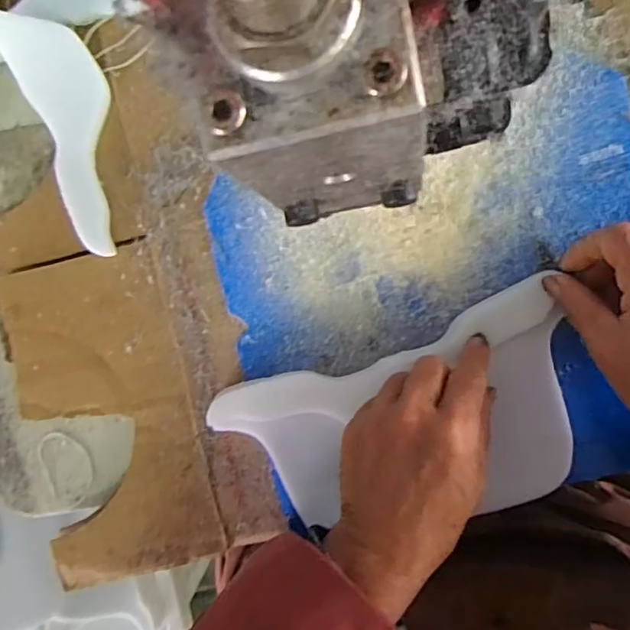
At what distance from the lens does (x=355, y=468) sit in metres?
0.327

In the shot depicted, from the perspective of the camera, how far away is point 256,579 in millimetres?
321

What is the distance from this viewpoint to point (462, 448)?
0.302 meters

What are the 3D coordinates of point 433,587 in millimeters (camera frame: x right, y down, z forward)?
(85, 195, 402)

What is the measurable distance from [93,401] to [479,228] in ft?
1.034

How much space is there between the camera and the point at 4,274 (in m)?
0.435

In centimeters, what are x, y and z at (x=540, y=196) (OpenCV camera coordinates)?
(15.2, -8.0, 37.9)

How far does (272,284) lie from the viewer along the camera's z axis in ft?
1.333

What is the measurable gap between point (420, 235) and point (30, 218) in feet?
0.963

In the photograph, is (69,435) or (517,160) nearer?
(517,160)

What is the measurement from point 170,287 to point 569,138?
0.298 m

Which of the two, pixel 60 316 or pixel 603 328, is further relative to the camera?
pixel 60 316

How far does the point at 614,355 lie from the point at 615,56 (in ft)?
0.665

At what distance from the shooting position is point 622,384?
318 millimetres

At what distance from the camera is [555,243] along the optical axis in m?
0.379

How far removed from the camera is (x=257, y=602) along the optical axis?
31.2 cm

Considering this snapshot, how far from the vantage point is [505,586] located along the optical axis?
393mm

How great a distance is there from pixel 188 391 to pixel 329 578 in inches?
6.96

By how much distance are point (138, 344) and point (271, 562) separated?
0.188 meters

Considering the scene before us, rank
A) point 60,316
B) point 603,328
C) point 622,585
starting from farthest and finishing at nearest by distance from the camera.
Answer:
point 60,316, point 622,585, point 603,328

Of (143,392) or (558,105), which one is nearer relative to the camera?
(558,105)

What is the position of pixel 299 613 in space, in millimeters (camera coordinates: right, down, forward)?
(-8, 157, 295)

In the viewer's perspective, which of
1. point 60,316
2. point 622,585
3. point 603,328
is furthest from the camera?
point 60,316
